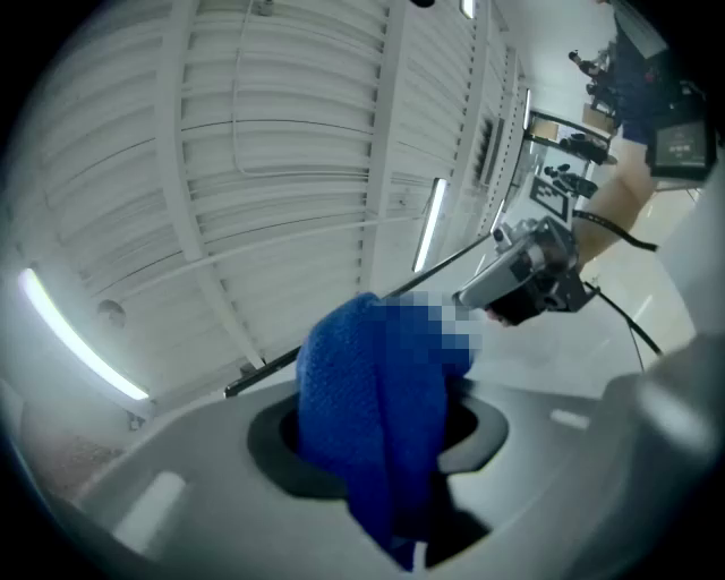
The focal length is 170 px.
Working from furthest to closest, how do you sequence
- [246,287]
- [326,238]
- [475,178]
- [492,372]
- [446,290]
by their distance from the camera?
[475,178] → [326,238] → [246,287] → [446,290] → [492,372]

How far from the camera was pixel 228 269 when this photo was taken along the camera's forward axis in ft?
3.384

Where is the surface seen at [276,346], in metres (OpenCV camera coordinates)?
(-1.029, 0.617, 1.692)

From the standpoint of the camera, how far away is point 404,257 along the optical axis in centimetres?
237.9

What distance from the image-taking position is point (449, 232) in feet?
8.590

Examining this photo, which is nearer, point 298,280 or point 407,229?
point 298,280

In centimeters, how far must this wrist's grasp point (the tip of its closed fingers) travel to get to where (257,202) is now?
132.5

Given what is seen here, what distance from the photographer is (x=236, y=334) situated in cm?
113.5

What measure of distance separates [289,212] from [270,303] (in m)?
0.806

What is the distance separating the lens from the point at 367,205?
4.881ft

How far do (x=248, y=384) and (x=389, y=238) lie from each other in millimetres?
1958

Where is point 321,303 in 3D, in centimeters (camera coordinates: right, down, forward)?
(-54.2, 14.2, 182.7)

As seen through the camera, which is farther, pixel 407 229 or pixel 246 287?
pixel 407 229

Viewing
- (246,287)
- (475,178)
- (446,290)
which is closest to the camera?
(446,290)

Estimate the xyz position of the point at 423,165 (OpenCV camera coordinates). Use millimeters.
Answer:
(619, -1471, 1714)

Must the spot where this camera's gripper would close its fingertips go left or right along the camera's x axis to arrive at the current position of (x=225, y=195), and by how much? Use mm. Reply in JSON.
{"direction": "left", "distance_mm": 926}

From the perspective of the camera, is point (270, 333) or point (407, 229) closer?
point (270, 333)

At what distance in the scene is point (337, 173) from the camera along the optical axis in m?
1.206

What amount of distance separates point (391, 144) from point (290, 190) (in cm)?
85.8

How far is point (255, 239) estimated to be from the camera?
1080 mm

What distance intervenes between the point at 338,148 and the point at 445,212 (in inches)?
79.32

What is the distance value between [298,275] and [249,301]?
48.1 centimetres

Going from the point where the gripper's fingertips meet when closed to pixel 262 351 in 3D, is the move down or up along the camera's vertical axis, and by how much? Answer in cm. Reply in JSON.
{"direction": "down", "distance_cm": 60.5}

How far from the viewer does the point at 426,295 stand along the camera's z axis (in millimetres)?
379

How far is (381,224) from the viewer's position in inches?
59.78

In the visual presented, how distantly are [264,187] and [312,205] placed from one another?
38.3 centimetres

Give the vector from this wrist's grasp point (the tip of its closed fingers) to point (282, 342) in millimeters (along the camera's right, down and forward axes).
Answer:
(-980, 529, 1613)
